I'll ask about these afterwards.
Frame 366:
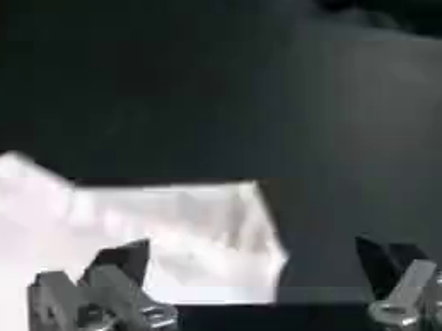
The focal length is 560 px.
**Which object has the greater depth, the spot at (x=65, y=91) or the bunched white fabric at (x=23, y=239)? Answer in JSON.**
{"result": "spot at (x=65, y=91)"}

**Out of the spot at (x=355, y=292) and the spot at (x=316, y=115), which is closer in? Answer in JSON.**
{"result": "spot at (x=355, y=292)"}

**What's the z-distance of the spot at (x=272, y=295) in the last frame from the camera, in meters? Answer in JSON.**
{"result_m": 0.299}

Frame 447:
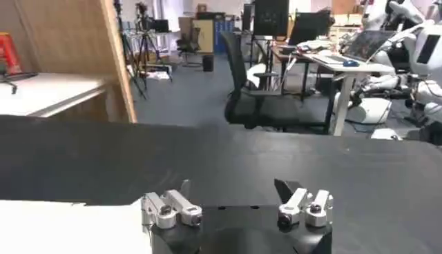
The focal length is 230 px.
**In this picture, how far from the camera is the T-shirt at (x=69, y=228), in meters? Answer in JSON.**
{"result_m": 0.297}

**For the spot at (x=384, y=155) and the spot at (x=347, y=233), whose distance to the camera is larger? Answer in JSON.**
{"result": "spot at (x=384, y=155)"}

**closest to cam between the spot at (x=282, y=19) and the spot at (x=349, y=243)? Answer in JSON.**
{"result": "spot at (x=349, y=243)"}

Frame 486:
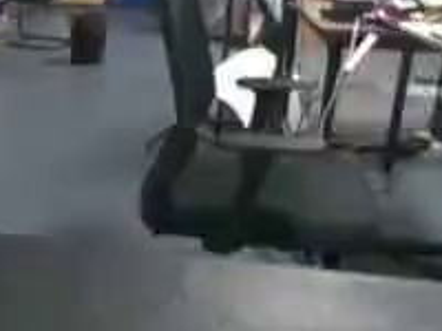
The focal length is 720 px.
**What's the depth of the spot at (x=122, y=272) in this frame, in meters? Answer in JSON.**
{"result_m": 0.555}

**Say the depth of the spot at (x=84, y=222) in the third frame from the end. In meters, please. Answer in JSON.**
{"result_m": 0.330}

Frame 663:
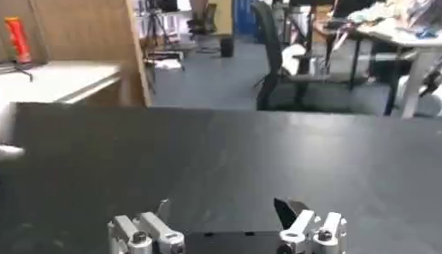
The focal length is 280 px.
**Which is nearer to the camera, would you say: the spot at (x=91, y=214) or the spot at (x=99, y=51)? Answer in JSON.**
{"result": "spot at (x=91, y=214)"}

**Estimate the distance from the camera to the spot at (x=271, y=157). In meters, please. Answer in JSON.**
{"result_m": 0.481}

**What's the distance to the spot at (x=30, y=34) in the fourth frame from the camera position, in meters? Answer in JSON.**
{"result_m": 1.512}

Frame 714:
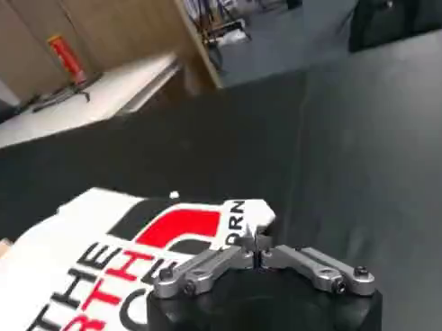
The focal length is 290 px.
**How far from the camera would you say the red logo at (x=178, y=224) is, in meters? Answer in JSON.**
{"result_m": 0.254}

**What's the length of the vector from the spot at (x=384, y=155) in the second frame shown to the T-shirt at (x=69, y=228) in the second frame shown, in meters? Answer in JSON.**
{"result_m": 0.576}

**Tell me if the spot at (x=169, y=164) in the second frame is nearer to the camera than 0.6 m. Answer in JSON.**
{"result": true}

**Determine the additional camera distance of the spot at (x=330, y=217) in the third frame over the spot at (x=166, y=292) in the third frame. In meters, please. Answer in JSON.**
{"result_m": 1.158}

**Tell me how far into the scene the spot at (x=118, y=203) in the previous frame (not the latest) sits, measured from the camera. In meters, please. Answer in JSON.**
{"result_m": 0.353}

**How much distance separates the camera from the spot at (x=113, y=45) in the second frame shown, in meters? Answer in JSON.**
{"result_m": 1.019}

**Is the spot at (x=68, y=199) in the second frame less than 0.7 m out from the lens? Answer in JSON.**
{"result": true}

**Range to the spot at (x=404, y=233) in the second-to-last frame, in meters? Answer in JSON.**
{"result_m": 0.322}

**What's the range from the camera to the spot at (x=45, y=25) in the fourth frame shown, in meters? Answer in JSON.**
{"result_m": 1.470}

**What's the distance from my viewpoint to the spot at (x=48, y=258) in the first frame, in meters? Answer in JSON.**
{"result_m": 0.306}

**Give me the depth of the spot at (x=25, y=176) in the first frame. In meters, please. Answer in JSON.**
{"result_m": 0.346}

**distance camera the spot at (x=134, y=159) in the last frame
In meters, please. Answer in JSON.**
{"result_m": 0.458}

